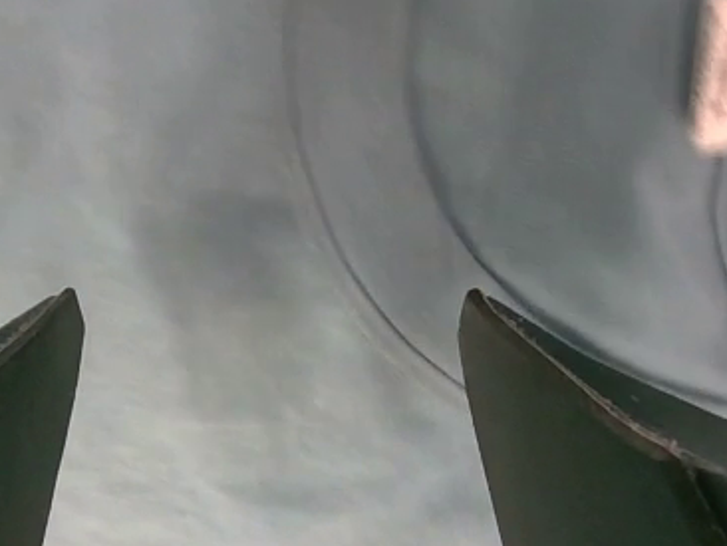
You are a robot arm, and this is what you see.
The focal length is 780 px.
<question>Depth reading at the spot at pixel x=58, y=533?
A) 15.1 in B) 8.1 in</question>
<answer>B</answer>
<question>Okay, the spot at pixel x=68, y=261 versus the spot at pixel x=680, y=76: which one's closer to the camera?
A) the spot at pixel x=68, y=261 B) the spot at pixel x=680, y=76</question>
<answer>B</answer>
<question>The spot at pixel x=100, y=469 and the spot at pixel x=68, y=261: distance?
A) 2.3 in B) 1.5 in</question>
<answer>A</answer>
